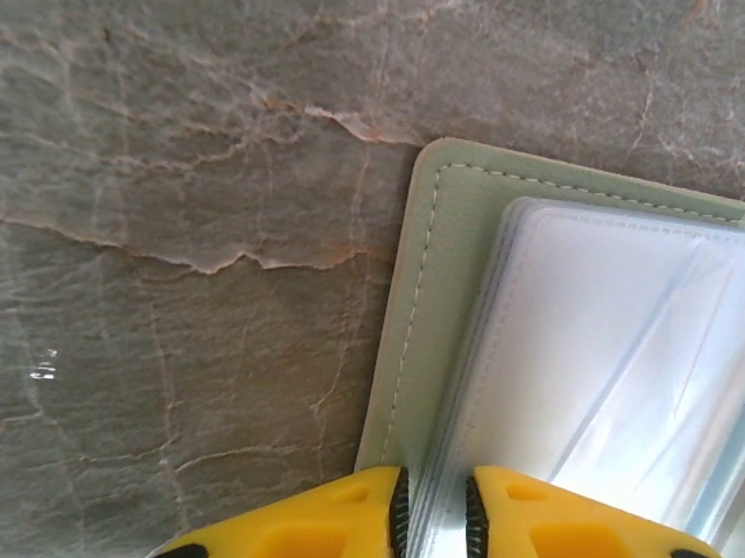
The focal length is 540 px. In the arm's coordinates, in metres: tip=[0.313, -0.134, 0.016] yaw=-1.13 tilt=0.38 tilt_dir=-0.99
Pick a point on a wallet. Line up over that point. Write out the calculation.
Wallet: pixel (422, 319)
Where the gripper would land: (436, 490)
Gap right in the picture ~ 0.001 m
Gap up in the picture ~ 0.032 m
Picture right, in the arm's axes = (cos(yaw), sin(yaw)) = (cos(-1.13), sin(-1.13)) = (0.427, -0.904)
Picture up, in the arm's axes = (-sin(yaw), cos(yaw)) = (0.904, 0.427)
Move = gap right * picture right + gap up * picture up = 0.001 * (0.427, -0.904) + 0.032 * (0.904, 0.427) = (0.029, 0.013) m
Target = tip + move = (0.313, -0.134) + (0.029, 0.013) = (0.342, -0.121) m
Length of the move = sqrt(0.029**2 + 0.013**2) = 0.032 m
Lined up to begin with (within 0.02 m)? 0.032 >= 0.02, so no
